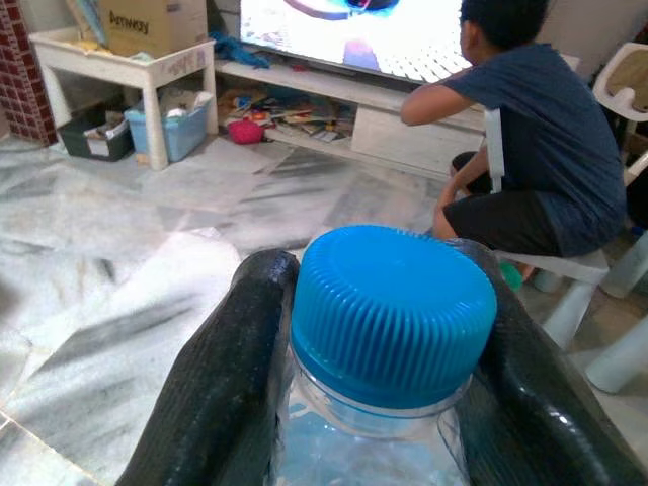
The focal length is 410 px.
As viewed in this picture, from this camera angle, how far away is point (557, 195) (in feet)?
2.96

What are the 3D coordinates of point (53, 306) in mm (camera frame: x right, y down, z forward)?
(-667, 169, 1017)

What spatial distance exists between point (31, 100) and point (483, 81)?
5.046ft

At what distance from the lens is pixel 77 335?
96.1cm

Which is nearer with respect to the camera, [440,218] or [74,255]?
[440,218]

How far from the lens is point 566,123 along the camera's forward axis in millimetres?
851

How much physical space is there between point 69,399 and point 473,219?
924 millimetres

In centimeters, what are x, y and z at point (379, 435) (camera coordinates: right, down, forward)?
(0.9, 3.3, 6.9)

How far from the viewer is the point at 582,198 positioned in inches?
35.14

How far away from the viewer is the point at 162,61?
1.42m

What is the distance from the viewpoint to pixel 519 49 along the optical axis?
855mm

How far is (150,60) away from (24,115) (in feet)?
1.75

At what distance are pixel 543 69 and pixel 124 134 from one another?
4.655ft

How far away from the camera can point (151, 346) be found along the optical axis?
95.8 cm

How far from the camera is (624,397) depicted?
1009 millimetres

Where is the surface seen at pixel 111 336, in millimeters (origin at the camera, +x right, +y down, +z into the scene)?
(-497, 232, 968)

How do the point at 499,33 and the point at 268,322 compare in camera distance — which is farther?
the point at 499,33

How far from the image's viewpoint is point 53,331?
0.96 m

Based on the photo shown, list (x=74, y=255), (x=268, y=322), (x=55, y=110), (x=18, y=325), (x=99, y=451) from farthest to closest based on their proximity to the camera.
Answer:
(x=55, y=110), (x=74, y=255), (x=18, y=325), (x=99, y=451), (x=268, y=322)

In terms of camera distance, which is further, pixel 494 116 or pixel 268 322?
pixel 494 116

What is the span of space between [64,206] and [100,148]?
309 mm

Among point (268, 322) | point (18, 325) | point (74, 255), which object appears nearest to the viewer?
point (268, 322)

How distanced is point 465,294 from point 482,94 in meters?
0.91
